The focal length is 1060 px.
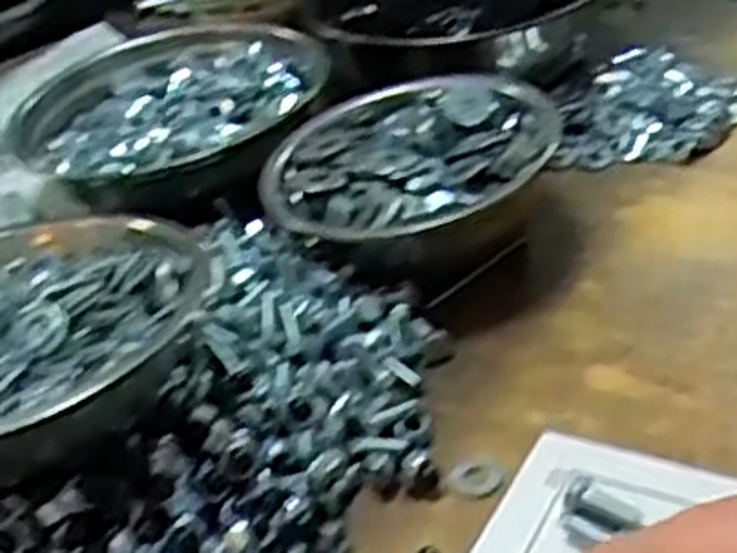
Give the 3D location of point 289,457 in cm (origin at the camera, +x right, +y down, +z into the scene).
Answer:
(-3.6, 8.3, 48.7)

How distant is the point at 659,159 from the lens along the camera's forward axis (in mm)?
703

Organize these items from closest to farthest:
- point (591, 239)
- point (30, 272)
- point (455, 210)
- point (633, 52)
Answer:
point (30, 272) < point (455, 210) < point (591, 239) < point (633, 52)

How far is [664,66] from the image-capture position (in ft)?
2.593

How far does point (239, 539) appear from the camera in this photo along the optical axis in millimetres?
441

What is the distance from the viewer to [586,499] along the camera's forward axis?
1.421ft

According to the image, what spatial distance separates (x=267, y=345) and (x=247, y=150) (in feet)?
0.702

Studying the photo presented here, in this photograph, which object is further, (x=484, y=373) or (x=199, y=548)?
(x=484, y=373)

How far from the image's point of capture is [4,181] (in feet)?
2.776

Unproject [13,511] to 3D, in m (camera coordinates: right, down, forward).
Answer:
(-0.146, 0.097, 0.444)

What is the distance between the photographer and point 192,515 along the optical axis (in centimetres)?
44.7

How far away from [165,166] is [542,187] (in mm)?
251

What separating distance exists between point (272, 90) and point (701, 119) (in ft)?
1.012

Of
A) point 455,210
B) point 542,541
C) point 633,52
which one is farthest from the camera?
point 633,52

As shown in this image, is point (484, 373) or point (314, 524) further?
point (484, 373)

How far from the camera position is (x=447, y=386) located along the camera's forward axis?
21.66 inches

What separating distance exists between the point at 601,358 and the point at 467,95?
0.641 feet

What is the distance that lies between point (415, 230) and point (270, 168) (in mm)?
103

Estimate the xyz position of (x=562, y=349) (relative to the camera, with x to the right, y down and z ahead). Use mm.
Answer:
(103, 39, 560)

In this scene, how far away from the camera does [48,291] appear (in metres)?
0.510

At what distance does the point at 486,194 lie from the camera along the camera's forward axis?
0.587m

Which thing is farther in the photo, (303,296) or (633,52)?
(633,52)

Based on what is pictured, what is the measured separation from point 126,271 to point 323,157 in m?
0.168
